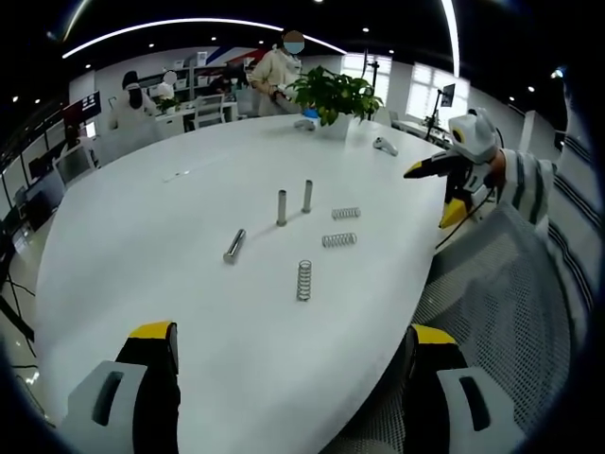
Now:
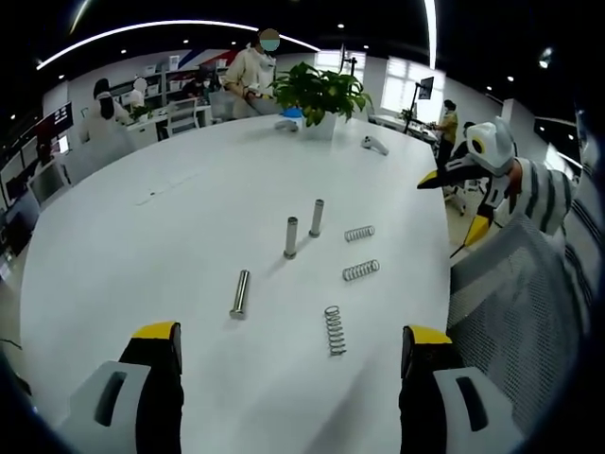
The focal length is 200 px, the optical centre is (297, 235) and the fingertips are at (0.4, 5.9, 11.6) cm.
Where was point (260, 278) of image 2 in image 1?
[254, 237]
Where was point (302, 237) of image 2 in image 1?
[294, 212]
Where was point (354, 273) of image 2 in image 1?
[332, 241]
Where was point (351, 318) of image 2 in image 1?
[321, 275]
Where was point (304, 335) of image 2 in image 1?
[279, 281]
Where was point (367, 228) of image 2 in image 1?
[353, 209]
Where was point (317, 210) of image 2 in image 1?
[307, 189]
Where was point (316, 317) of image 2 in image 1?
[292, 270]
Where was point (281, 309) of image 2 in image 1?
[265, 260]
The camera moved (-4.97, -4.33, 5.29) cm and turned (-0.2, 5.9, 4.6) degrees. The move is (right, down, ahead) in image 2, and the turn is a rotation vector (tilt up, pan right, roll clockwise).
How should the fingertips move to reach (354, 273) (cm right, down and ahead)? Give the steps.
Same point in image 1: (332, 241)
Lens distortion: small
Corrected for the turn = (332, 241) rotated by (0.2, -5.9, -4.6) degrees = (311, 238)
Parallax in x = 311 - 354 = -43 px
Pixels from centre = 311 - 297 = 14 px
Depth = (focal length × move right - pixels from centre × move ahead) / parallax = (200 × (-4.97) - 14 × 5.29) / (-43) = (-994 - 74.06) / (-43) = -1068.06 / (-43) = 24.8 cm
Right of the camera ≈ 7.5 cm
Down from the camera ≈ 5.0 cm
From the fingertips = (right, down, depth) - fingertips = (7.5, 5.0, 24.8) - (0.4, 5.9, 11.6) = (7.1, -0.9, 13.2) cm
Between the fingers? no
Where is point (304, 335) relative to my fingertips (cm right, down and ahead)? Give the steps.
Same point in image 1: (279, 281)
Lens distortion: too large to triangulate
Depth by eye ≈ 18.3 cm
Right of the camera ≈ 0.7 cm
Down from the camera ≈ 10.0 cm
From the fingertips = (right, down, depth) - fingertips = (0.7, 10.0, 18.3) - (0.4, 5.9, 11.6) = (0.3, 4.1, 6.7) cm
Between the fingers? no
